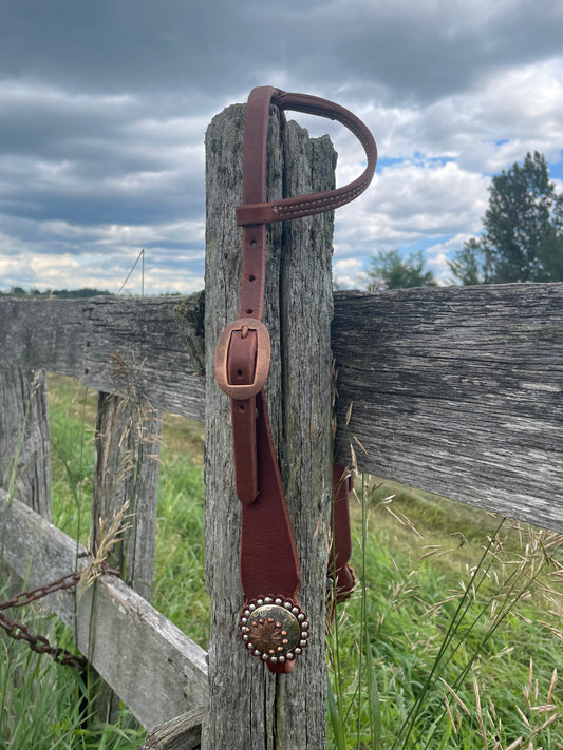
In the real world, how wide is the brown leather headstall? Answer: 0.106 metres
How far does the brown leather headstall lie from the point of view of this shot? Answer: 0.520 metres
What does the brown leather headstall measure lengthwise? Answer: 0.420 metres
